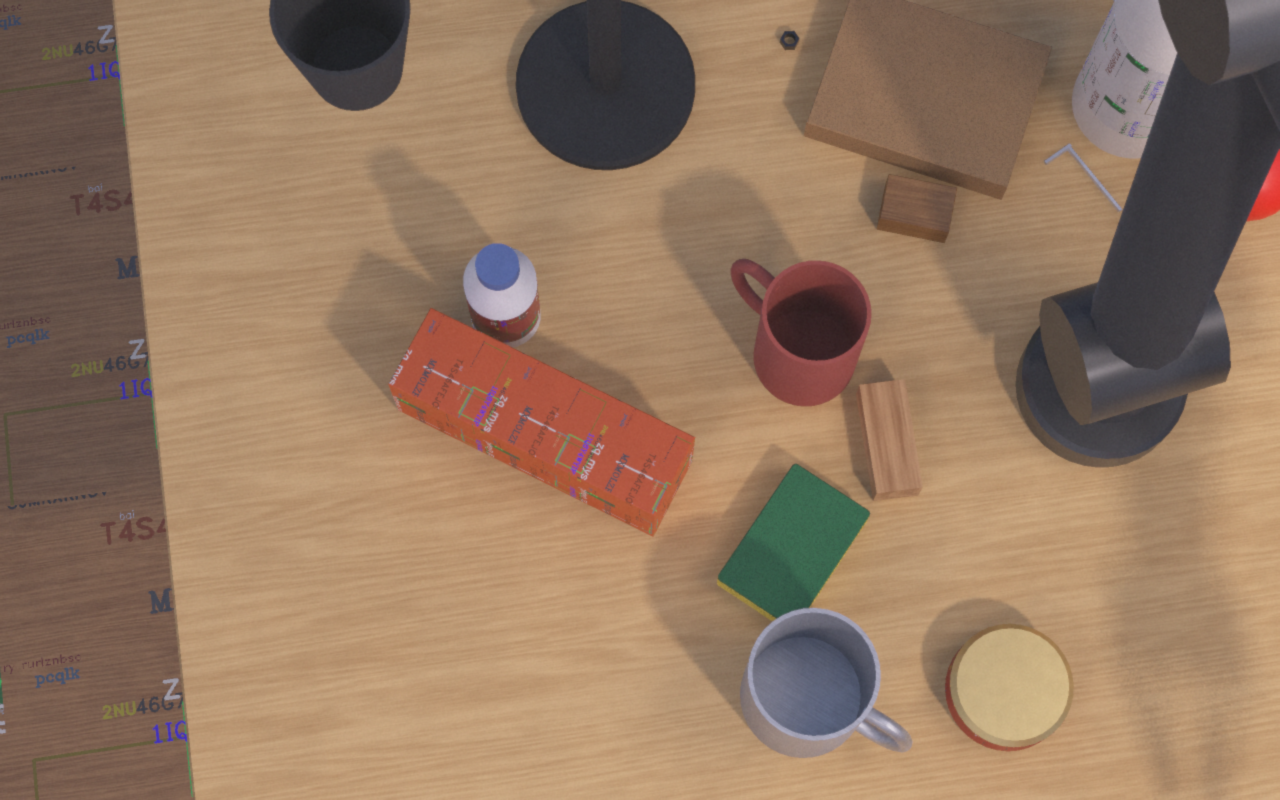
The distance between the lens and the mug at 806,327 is 1.66 m.
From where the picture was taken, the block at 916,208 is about 1.66 m away.
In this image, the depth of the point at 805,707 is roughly 1.59 m.
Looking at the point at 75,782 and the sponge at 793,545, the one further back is the point at 75,782.
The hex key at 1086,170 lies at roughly 1.69 m from the camera.
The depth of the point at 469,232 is 1.68 m.
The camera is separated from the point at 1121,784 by 1.58 m.
